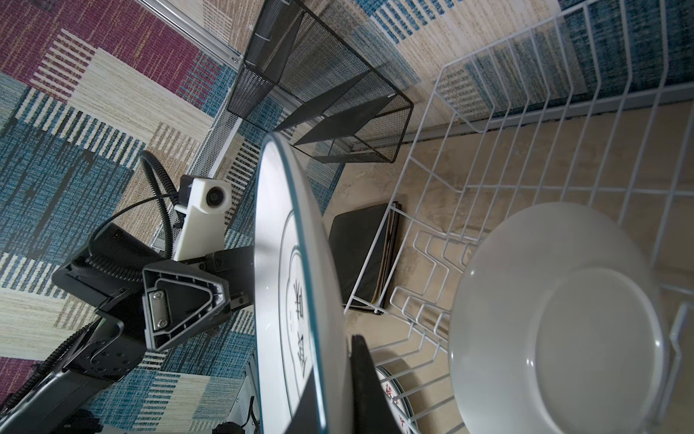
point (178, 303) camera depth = 19.5 cm
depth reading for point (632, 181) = 25.3 cm
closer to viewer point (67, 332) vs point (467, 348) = point (467, 348)
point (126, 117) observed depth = 59.7 cm
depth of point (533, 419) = 15.7 cm
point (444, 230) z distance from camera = 42.3 cm
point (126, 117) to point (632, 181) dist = 92.1 cm
